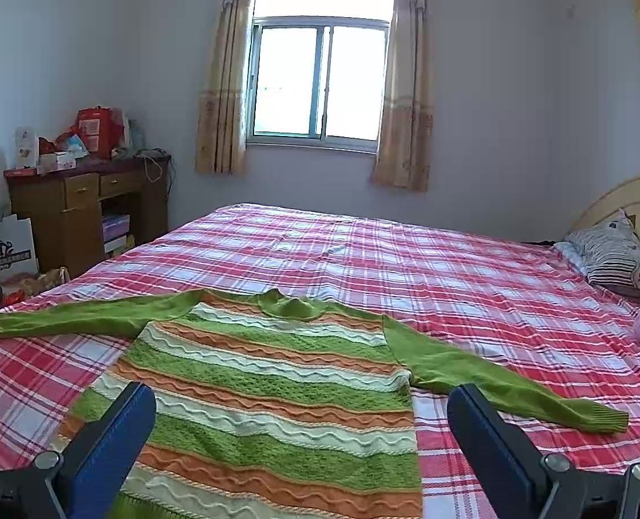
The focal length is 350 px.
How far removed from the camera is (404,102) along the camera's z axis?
200.1 centimetres

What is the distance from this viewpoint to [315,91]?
2206 millimetres

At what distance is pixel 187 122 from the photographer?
226.7 cm

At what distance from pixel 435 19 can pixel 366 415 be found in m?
2.44

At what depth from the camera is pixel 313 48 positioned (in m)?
2.12

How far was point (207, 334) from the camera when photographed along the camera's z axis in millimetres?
419

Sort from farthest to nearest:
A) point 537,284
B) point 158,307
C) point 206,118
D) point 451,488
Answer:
point 206,118 → point 537,284 → point 158,307 → point 451,488

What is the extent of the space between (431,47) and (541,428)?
7.421 ft

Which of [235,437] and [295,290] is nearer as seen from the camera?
[235,437]

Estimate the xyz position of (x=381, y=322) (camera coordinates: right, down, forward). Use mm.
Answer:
(109, 109, 602)

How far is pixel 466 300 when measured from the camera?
75.2 cm

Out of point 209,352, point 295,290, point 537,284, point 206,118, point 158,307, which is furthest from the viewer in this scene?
point 206,118

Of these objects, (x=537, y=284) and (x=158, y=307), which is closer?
(x=158, y=307)

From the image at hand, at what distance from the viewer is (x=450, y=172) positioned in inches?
84.00

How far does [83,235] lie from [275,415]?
5.821 feet

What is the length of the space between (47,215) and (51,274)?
0.32 meters

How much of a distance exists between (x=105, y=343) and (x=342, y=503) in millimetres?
324

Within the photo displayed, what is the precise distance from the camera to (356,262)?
3.076 feet

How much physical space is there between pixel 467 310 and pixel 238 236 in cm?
70.9

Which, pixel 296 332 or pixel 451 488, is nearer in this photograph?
pixel 451 488

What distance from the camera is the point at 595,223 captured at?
1.36 metres

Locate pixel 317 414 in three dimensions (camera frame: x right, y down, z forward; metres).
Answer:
(-0.001, 0.151, 0.319)

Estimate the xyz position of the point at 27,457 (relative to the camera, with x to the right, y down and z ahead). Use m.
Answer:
(-0.257, 0.171, 0.188)
